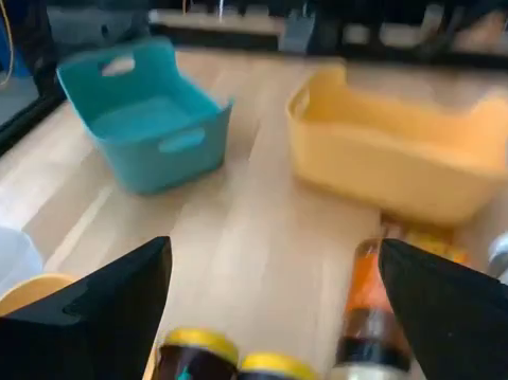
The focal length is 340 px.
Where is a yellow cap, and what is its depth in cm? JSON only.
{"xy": [206, 339], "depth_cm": 20.5}
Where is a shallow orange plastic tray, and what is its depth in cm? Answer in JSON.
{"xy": [422, 159], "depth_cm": 29.8}
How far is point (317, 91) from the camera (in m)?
0.427
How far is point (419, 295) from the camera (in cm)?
8.5
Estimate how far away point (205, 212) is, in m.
0.344
